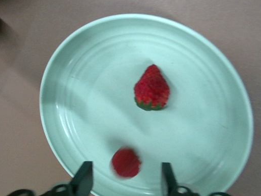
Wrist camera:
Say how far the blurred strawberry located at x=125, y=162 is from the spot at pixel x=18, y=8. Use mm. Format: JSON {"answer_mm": 194}
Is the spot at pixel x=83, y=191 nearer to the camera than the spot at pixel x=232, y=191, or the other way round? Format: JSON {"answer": "spot at pixel x=83, y=191"}
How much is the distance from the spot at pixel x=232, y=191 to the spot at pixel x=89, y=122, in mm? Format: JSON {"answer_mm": 170}
